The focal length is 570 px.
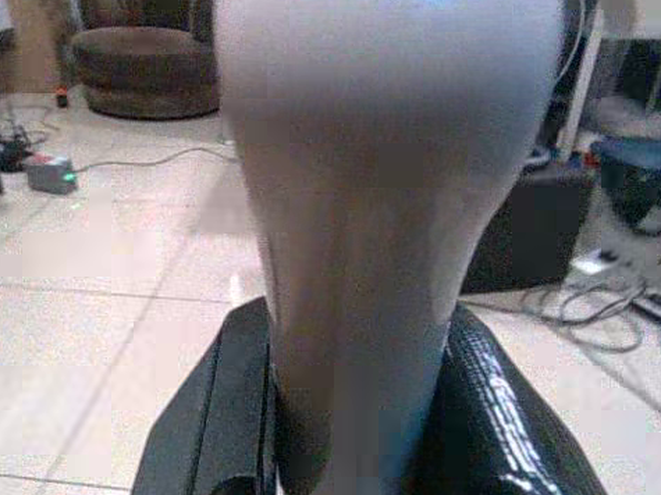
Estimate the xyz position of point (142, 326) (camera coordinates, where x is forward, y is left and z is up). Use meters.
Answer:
(1.219, 0.413, -0.174)

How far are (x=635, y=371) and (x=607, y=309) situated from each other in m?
0.20

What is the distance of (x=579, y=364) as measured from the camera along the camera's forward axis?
1167 mm

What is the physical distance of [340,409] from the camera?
0.205 feet

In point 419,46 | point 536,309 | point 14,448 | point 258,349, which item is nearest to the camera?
point 419,46

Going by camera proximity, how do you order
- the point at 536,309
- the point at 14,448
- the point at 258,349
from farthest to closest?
the point at 536,309 → the point at 14,448 → the point at 258,349

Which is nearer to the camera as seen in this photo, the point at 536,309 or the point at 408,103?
the point at 408,103

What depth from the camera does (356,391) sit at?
6.0 cm

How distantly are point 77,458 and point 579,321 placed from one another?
1064 millimetres

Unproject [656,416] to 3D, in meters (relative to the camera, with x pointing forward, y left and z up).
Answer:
(1.055, -0.589, -0.307)

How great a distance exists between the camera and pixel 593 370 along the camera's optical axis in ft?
3.78

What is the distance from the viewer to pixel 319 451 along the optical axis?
0.07 metres

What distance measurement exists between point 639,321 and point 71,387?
3.977 ft

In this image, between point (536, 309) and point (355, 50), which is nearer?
point (355, 50)

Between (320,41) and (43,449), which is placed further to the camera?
(43,449)

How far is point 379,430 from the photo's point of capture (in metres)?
0.07

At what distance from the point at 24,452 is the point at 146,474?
3.430ft

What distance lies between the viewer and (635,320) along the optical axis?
1.30 metres

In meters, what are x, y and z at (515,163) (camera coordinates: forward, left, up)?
(0.066, -0.021, 0.010)

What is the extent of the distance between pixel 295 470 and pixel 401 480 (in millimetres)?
14

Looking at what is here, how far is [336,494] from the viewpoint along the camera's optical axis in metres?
0.07

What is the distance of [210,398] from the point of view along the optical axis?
6.6 centimetres
